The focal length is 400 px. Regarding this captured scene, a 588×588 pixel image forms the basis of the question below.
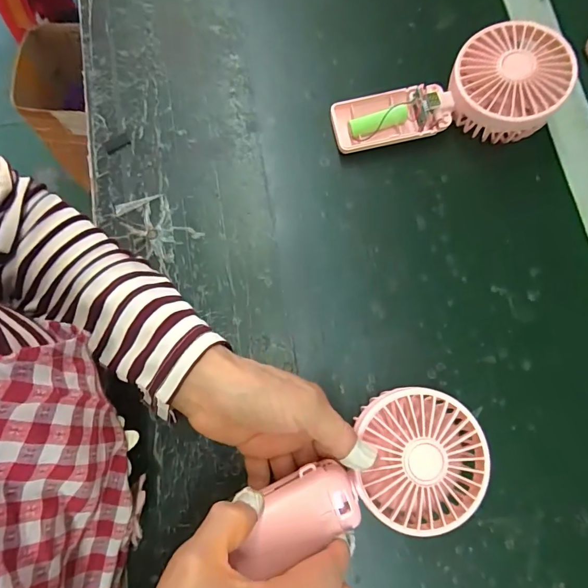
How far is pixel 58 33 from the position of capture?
0.837 meters

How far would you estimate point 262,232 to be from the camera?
1.102ft

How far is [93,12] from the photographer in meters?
0.379

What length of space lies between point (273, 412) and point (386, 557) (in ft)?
0.500

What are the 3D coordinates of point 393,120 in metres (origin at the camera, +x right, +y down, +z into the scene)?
(0.083, -0.146, 0.349)

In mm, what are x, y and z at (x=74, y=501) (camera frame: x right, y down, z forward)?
(-111, 106, 197)

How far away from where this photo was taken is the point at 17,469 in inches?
6.60

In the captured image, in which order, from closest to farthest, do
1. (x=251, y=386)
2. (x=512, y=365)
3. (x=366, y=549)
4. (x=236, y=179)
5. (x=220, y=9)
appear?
1. (x=251, y=386)
2. (x=366, y=549)
3. (x=512, y=365)
4. (x=236, y=179)
5. (x=220, y=9)

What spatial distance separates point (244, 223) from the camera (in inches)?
13.26

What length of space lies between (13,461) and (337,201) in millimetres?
281

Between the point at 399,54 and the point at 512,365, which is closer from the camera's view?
the point at 512,365

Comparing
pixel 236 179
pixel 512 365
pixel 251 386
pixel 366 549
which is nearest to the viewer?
pixel 251 386

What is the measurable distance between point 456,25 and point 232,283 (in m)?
0.325

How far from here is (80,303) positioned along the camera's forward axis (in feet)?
0.833

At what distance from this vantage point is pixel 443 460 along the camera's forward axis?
0.824ft

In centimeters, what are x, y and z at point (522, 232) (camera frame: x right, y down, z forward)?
(18.7, -5.0, 33.8)

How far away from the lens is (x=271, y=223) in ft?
1.111

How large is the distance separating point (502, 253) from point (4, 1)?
1.085 metres

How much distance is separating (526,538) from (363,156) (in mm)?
318

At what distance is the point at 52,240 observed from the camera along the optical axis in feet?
0.853

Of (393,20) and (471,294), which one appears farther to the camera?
(393,20)

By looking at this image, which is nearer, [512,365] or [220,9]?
[512,365]

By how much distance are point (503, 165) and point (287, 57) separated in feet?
0.694
